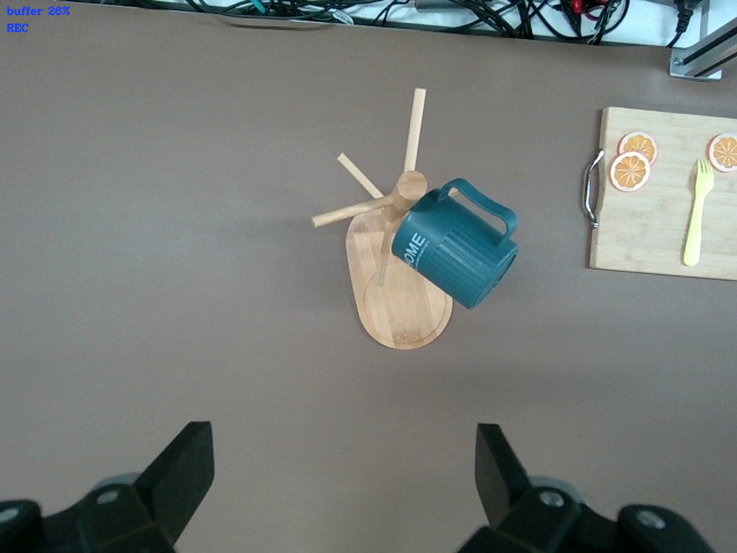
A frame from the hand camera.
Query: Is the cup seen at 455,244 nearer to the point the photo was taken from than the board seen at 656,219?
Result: Yes
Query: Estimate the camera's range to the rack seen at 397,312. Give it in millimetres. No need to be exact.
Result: Roughly 648mm
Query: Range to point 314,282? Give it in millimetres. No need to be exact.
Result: Roughly 649mm
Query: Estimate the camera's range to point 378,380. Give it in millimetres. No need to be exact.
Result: Roughly 657mm
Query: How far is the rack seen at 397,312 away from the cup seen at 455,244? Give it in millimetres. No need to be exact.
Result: Roughly 260mm
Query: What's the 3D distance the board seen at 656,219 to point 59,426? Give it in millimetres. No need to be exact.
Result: Roughly 921mm
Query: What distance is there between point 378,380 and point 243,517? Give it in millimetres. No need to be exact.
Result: Roughly 282mm
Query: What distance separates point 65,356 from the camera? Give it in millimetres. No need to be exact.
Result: Roughly 631mm
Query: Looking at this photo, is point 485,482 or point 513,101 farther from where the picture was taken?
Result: Point 513,101
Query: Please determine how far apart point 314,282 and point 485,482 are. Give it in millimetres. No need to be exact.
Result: Roughly 528mm
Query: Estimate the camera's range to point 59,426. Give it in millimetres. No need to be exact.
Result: Roughly 633mm
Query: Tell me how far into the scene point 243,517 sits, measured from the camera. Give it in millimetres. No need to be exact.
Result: Roughly 651mm
